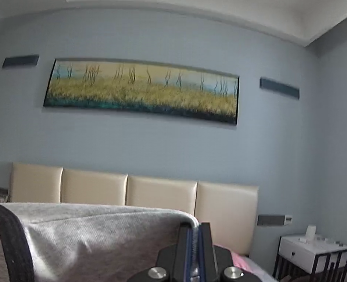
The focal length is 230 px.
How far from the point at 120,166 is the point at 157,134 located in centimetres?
34.1

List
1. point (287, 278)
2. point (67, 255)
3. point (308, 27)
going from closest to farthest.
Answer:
1. point (67, 255)
2. point (287, 278)
3. point (308, 27)

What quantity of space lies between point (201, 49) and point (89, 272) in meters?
1.835

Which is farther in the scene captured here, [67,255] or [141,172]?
[141,172]

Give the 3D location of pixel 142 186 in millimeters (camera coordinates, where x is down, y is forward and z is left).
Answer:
(297, 1449, 206)

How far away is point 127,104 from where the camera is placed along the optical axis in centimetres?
159.2

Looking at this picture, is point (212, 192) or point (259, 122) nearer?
point (212, 192)

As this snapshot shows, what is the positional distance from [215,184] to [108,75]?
1.125 m

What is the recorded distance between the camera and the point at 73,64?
158.7 cm

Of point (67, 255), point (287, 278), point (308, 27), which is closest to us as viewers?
point (67, 255)

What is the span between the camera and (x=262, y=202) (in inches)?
63.28

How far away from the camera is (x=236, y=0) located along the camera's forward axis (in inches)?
68.74

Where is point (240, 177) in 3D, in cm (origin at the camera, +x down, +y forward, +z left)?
(26.7, 161.3, -49.9)

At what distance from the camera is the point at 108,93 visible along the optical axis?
1587 millimetres

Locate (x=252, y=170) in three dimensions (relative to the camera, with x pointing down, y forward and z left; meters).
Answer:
(0.217, 1.632, -0.598)

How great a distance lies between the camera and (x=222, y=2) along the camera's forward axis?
5.650ft

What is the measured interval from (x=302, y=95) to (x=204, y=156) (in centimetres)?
110.4

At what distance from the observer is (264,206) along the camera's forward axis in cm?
160.5

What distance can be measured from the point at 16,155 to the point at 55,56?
842mm

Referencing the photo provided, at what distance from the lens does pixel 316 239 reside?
1.398 metres

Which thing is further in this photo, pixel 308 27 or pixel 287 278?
pixel 308 27

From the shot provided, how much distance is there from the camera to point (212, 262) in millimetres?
80

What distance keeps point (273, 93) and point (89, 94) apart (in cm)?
146.6
